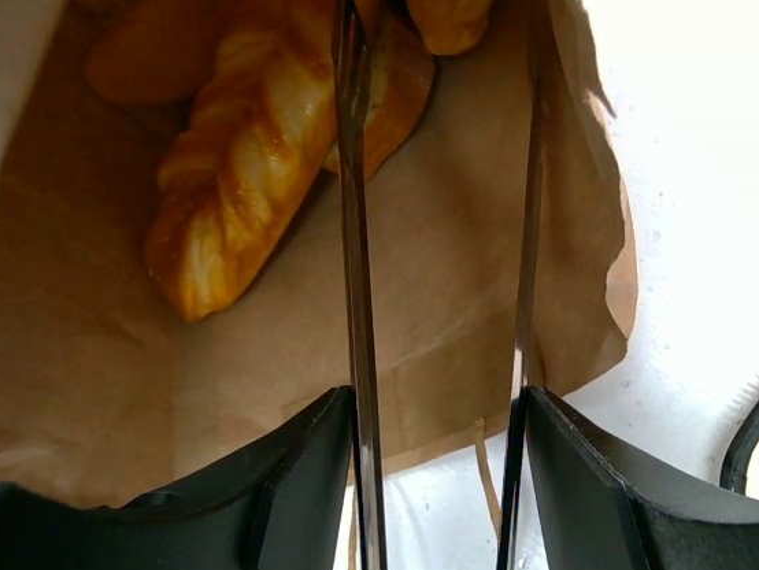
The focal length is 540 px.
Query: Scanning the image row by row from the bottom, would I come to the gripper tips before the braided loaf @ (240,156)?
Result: Yes.
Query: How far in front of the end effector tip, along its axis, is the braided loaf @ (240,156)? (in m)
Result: About 0.095 m.
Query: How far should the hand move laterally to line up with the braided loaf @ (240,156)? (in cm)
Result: My estimate is 7.6 cm left.
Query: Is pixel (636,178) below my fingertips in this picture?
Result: No.
